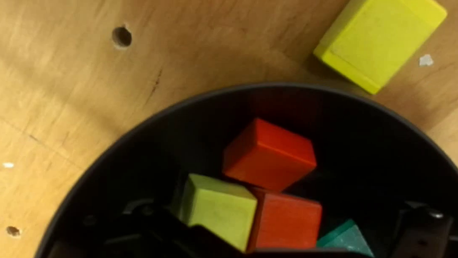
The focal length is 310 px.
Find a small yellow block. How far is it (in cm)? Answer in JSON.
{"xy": [380, 30], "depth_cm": 11.7}
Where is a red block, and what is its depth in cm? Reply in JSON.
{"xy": [269, 157], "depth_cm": 13.3}
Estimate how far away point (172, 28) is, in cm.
14.5
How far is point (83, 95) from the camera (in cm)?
16.5
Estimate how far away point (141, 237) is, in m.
0.109
